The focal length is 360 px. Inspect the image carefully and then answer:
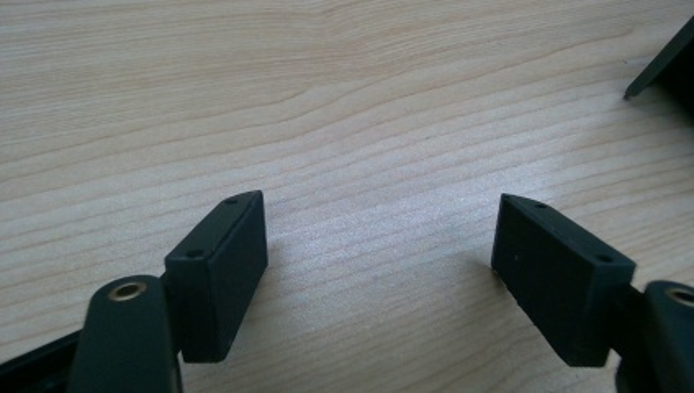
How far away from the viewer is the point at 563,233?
0.074m

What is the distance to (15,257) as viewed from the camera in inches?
4.27

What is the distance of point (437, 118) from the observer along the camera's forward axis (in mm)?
140

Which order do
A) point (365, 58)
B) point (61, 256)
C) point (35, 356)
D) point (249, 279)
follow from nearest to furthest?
point (35, 356) < point (249, 279) < point (61, 256) < point (365, 58)

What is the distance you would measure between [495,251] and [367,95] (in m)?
0.077

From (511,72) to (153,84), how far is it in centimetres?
15.0

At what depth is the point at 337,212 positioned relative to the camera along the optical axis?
120 mm

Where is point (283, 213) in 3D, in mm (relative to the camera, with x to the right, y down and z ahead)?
(-21, 6, 119)

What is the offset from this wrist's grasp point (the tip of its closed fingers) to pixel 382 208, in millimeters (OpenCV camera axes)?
(2, -3, 7)

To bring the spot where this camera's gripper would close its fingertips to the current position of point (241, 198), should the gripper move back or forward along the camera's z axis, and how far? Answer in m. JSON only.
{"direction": "back", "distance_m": 0.025}

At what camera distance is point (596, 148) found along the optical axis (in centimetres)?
13.6

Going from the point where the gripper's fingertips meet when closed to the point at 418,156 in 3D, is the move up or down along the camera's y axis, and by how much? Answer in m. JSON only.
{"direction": "up", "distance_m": 0.022}

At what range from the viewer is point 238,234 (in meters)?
0.076

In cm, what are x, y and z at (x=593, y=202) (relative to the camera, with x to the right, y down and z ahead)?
(8.7, 0.2, 12.5)

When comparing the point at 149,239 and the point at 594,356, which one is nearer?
the point at 594,356

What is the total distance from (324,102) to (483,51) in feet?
0.253

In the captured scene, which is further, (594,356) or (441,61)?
(441,61)

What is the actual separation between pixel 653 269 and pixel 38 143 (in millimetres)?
217

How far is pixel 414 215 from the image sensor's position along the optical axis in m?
0.120

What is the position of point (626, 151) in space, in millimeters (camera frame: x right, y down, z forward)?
(107, -17, 135)

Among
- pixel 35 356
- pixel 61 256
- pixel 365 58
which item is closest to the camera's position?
pixel 35 356

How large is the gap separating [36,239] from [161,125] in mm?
54

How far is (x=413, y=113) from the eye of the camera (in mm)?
140

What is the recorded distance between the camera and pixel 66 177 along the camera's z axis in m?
0.122

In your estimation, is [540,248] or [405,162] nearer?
[540,248]

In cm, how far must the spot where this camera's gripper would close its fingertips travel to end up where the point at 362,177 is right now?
2.0

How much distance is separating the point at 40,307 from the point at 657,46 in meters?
0.261
